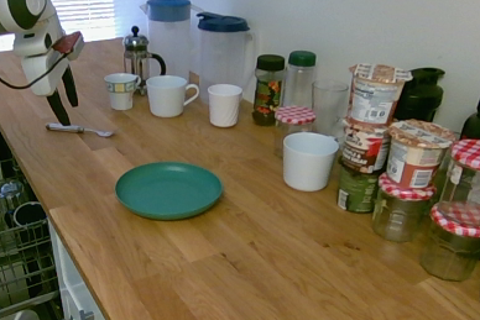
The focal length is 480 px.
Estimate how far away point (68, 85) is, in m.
1.072
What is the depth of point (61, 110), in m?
1.009
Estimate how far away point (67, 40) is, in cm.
104.1
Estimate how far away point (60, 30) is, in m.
0.940
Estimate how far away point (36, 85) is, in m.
0.923
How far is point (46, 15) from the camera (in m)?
0.903
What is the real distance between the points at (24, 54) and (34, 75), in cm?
4.1
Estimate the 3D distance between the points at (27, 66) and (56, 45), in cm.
8.6
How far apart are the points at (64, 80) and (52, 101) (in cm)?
9.8
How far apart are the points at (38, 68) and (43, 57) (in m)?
0.023
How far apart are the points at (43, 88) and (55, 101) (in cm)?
6.7
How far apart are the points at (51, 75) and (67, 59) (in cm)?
10.8
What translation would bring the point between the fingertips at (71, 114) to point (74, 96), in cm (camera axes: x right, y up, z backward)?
0.5, 4.3, -1.6
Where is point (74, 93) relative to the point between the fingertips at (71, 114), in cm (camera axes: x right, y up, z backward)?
0.6, 5.0, -0.9
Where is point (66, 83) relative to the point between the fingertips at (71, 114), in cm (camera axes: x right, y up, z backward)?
-1.0, 6.8, 0.6
